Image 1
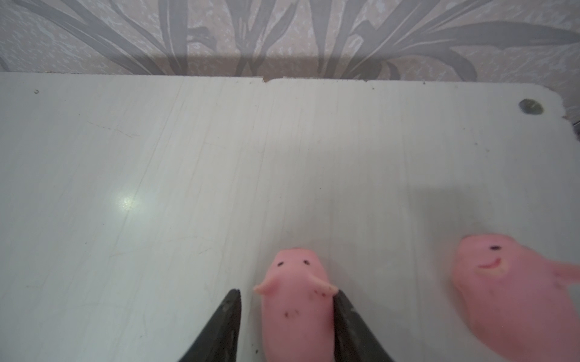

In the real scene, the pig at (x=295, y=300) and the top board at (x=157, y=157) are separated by 5.0 inches, point to point.
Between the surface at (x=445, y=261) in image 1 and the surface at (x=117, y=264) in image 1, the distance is 7.0 inches.
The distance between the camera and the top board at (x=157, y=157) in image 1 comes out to 5.7 inches.
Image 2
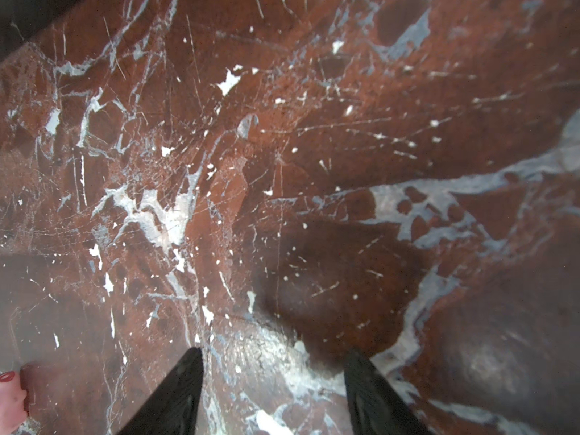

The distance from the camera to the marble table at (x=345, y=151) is 4.0 inches.
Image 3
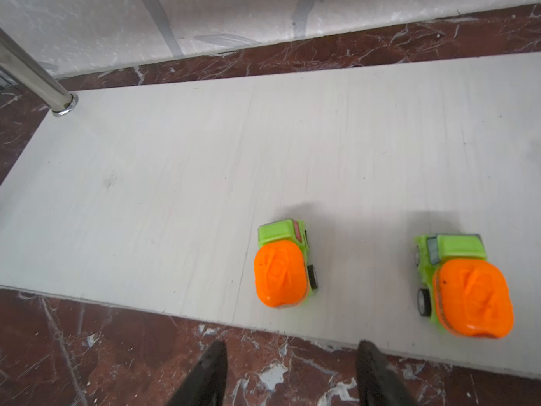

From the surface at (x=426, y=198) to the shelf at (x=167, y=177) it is 7.6 inches.
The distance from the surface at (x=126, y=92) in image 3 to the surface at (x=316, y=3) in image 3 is 10.3 inches.
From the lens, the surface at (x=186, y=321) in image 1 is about 4.1 inches away.
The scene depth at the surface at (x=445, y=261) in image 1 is 4.0 inches.
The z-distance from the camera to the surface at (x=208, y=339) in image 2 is 5.0 inches.
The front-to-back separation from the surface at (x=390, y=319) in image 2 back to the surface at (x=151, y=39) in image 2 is 1.5 inches.
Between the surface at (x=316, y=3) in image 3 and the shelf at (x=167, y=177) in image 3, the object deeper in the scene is the surface at (x=316, y=3) in image 3.
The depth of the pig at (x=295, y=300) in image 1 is 3.1 inches.
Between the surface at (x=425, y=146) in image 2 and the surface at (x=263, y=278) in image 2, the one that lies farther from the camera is the surface at (x=263, y=278) in image 2.
